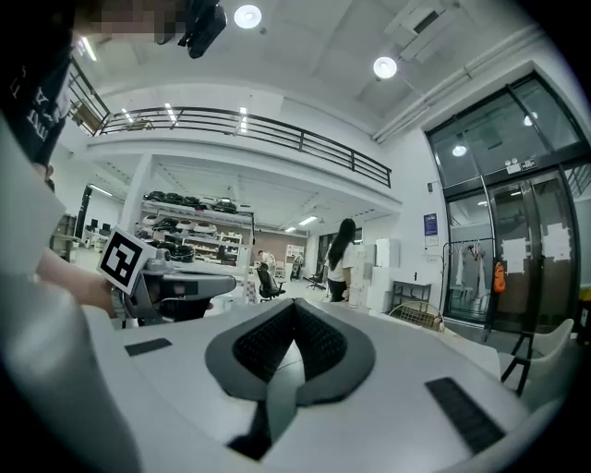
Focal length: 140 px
Query: Can you tell if the spot at pixel x=230, y=127 is more than 1 m away from the camera?
Result: yes
Query: As seen in the photo, which lies farther from the camera: the spot at pixel x=333, y=157 or the spot at pixel x=248, y=116?
Result: Looks like the spot at pixel x=333, y=157.
Query: Tell me how far into the scene the spot at pixel x=393, y=308 sits, measured from the camera. Report lengths in m.
Result: It's about 2.51 m away.
